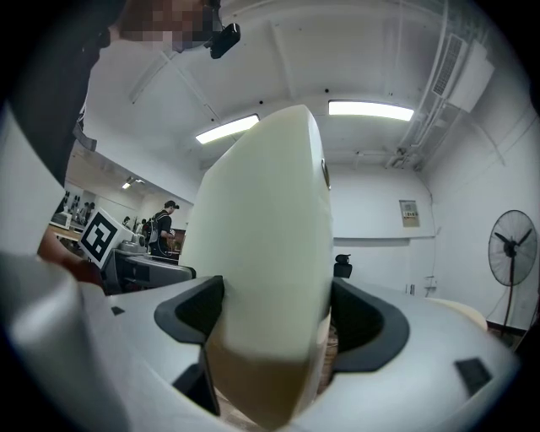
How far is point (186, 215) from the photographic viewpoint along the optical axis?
10.732 ft

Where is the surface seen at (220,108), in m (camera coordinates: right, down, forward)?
(-0.914, -1.899, 1.758)

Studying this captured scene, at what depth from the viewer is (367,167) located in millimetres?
2247

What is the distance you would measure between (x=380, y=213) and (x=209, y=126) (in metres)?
3.744

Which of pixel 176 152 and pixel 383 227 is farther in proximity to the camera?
pixel 176 152

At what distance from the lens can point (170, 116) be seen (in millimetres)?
1723

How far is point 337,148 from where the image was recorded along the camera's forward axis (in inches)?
90.44

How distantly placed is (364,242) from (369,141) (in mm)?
1970

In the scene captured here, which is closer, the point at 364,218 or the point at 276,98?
the point at 276,98

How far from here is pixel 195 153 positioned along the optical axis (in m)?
2.816

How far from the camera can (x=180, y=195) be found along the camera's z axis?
2670 mm

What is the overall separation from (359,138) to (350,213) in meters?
1.470

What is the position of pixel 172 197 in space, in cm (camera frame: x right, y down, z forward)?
(-267.8, -50.2, 287.9)

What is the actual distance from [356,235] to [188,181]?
12.953 ft

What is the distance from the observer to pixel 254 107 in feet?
5.734

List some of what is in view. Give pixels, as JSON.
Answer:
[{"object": "slab", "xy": [262, 254]}]

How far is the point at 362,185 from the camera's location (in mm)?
2199

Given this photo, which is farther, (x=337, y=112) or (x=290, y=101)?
(x=290, y=101)
